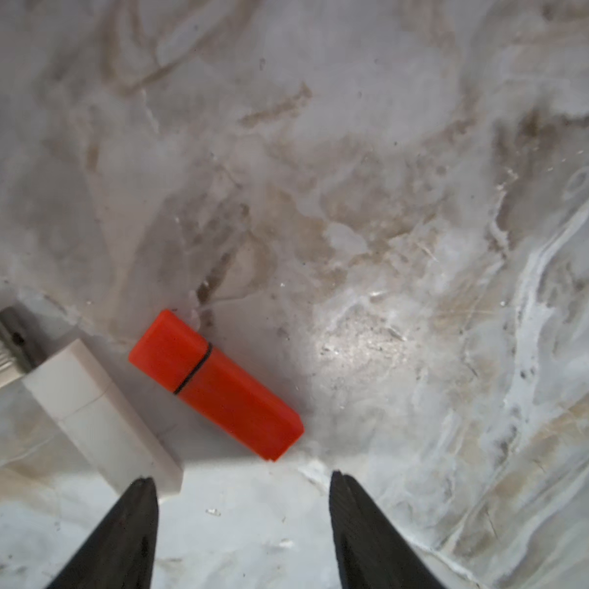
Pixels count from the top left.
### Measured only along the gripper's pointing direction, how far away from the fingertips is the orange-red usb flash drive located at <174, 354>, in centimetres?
The fingertips would draw level with the orange-red usb flash drive located at <174, 354> after a forward move of 1.4 centimetres.

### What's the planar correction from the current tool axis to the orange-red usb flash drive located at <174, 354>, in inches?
To center the orange-red usb flash drive located at <174, 354> on the tool axis, the gripper moves 0.8 inches to the left and 1.4 inches up.

